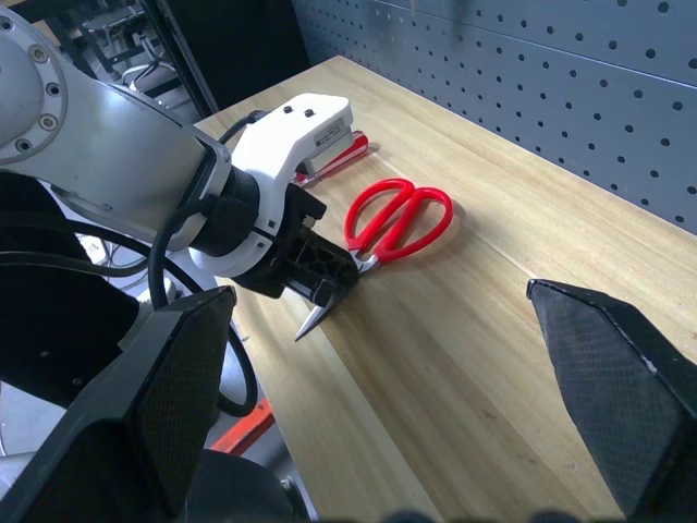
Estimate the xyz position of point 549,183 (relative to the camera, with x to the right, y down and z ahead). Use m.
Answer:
(0.171, -0.064, 0.353)

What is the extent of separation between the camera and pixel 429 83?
18.47 inches

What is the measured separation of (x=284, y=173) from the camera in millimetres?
225

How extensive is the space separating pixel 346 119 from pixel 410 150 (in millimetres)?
205

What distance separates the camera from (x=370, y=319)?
309 millimetres

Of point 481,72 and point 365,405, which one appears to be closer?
point 365,405

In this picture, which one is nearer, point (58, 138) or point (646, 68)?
point (58, 138)

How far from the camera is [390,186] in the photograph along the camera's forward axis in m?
0.394

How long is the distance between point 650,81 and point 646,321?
10.27 inches

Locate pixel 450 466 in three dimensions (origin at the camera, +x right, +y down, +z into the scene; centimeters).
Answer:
(5.8, 11.1, 23.0)

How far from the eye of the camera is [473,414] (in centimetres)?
24.5

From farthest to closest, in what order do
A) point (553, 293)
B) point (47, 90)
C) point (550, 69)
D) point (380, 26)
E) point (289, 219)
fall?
point (380, 26) > point (550, 69) > point (289, 219) > point (47, 90) > point (553, 293)

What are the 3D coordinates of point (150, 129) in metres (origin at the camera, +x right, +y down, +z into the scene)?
(-0.084, -0.058, 0.186)

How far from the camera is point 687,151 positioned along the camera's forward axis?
0.860 feet

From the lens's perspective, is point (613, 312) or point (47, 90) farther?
point (47, 90)

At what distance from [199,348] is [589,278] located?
27.9 cm

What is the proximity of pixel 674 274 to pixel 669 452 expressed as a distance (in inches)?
10.55

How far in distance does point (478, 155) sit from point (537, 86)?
78mm

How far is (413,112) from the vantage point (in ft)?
1.567

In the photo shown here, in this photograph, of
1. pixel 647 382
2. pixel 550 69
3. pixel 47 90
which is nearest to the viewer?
pixel 647 382

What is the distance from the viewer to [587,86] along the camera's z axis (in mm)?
300

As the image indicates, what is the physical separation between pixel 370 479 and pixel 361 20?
1.690ft

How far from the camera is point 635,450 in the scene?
67 mm
